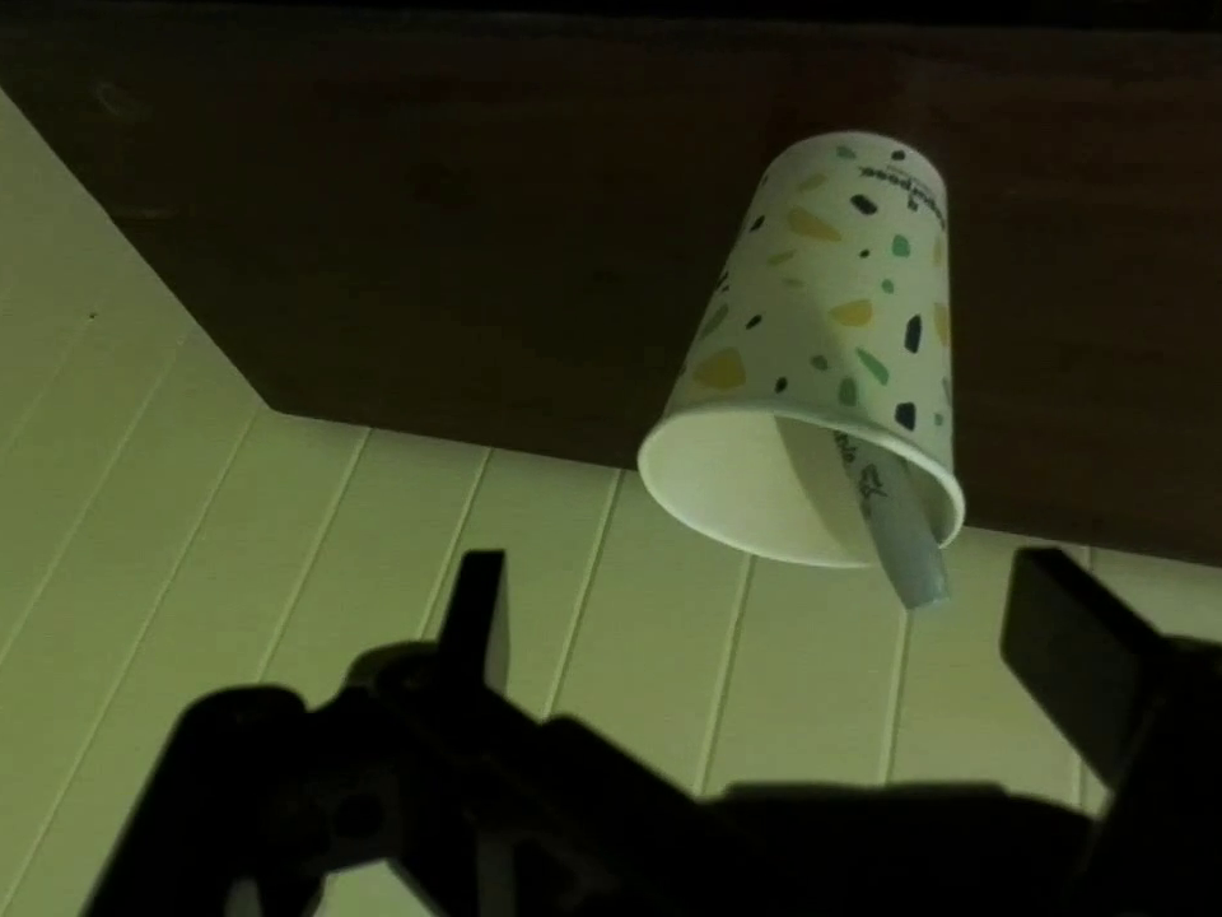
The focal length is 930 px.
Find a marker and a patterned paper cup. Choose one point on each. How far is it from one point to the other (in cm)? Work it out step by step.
Marker: at (905, 536), depth ≈ 25.7 cm
Patterned paper cup: at (850, 307), depth ≈ 24.4 cm
Difference in the image plane ≈ 6.4 cm
Depth difference = 25.7 - 24.4 = 1.3 cm
Total distance = √(difference in the image plane² + depth difference²) = √(6.4² + 1.3²) = 6.5 cm
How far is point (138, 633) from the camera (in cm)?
55.3
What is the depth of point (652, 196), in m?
0.329
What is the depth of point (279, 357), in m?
0.514
